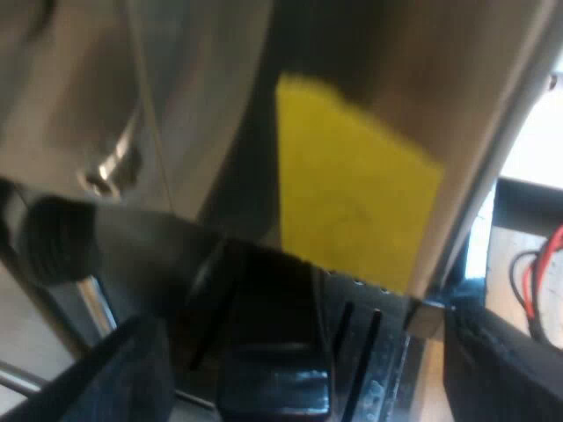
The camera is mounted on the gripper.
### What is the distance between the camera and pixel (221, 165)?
About 3.7 inches

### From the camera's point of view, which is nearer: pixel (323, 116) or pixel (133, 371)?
Pixel (323, 116)

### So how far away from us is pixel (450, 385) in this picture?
About 4.6 inches

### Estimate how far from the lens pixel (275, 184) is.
About 3.6 inches

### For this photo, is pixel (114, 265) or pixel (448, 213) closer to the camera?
Pixel (448, 213)

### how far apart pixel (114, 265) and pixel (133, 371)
About 4.8 inches

